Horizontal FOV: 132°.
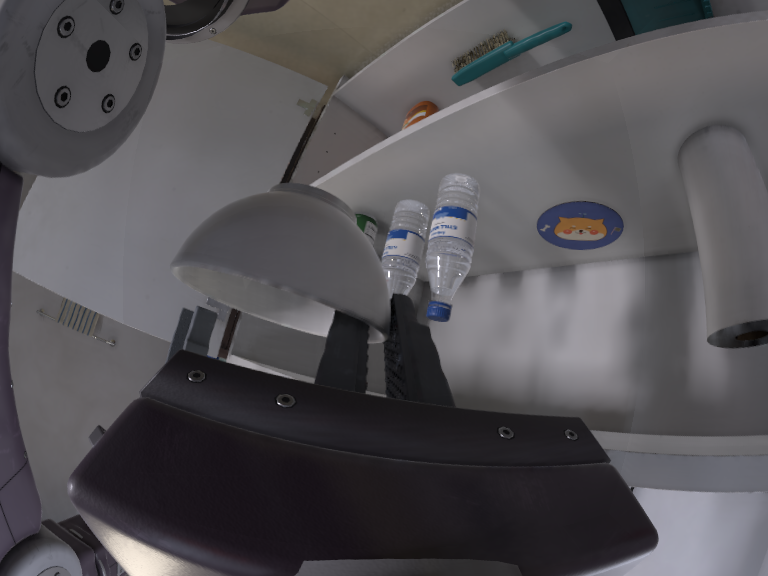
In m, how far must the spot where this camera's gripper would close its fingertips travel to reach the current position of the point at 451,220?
0.288

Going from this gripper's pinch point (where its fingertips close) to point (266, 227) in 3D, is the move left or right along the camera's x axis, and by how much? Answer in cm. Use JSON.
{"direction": "left", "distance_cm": 3.9}

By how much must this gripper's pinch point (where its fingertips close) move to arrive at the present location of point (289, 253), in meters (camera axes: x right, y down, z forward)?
(-0.029, -0.024, -0.073)

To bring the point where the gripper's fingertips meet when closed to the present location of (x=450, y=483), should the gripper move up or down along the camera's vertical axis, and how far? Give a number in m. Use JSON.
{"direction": "down", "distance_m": 0.023}

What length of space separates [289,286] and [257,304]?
11.0 cm

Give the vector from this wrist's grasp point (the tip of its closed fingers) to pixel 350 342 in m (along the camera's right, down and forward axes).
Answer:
(-0.008, 0.007, -0.069)

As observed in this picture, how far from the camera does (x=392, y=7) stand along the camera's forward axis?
57.2cm

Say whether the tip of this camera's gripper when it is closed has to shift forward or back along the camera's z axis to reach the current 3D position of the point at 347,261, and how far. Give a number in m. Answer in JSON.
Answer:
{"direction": "back", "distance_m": 0.059}

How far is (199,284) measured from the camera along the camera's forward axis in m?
0.169

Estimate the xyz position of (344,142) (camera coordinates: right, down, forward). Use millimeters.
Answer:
(-101, -371, 789)

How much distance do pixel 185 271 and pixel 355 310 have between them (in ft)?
0.319

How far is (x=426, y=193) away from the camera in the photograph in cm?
53.7

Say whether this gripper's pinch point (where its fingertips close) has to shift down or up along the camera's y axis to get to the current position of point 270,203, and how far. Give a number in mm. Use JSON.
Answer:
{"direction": "up", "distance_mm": 46}

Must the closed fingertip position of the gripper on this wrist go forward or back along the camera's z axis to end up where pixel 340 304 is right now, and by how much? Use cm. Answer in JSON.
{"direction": "back", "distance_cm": 6.7}

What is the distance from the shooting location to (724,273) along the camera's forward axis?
0.640 ft

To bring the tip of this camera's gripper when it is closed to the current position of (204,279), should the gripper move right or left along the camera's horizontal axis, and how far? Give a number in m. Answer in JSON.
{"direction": "left", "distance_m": 0.099}

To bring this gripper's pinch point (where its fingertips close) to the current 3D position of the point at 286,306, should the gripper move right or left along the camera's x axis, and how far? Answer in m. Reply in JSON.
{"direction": "left", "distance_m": 0.060}

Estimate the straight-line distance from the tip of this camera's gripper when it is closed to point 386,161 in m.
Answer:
0.359

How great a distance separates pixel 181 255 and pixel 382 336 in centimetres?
9.6

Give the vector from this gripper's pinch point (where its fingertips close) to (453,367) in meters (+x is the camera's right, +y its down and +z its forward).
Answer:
(0.169, 0.177, 0.580)
